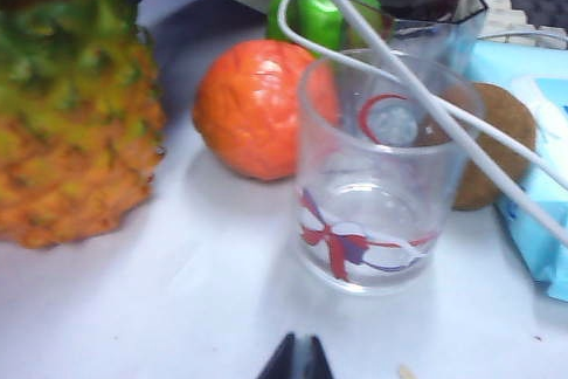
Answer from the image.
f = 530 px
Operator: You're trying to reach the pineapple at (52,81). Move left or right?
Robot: Hmm, left.
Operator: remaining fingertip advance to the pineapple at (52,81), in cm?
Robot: Estimated 11.8 cm.
